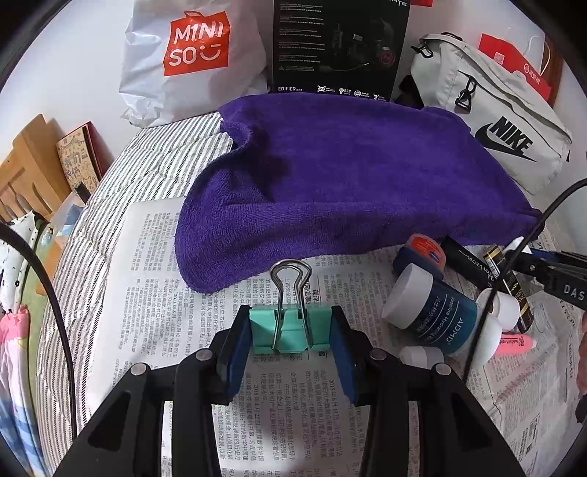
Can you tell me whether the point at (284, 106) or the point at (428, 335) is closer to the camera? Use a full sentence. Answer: In the comparison between the point at (284, 106) and the point at (428, 335), the closer to the camera is the point at (428, 335).
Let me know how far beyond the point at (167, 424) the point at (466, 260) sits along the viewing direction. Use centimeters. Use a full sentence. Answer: The point at (466, 260) is more remote from the camera than the point at (167, 424) by 5.0 centimeters.
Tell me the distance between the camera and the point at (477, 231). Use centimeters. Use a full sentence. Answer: In this image, the depth of the point at (477, 231) is roughly 14.0 centimeters.
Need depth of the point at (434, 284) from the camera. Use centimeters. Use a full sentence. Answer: In this image, the depth of the point at (434, 284) is roughly 10.0 centimeters.
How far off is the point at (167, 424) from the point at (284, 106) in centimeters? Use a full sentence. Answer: The direct distance between the point at (284, 106) and the point at (167, 424) works out to 31.7 centimeters.
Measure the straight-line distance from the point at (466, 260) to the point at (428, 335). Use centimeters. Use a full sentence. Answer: The straight-line distance between the point at (466, 260) and the point at (428, 335) is 8.1 centimeters.
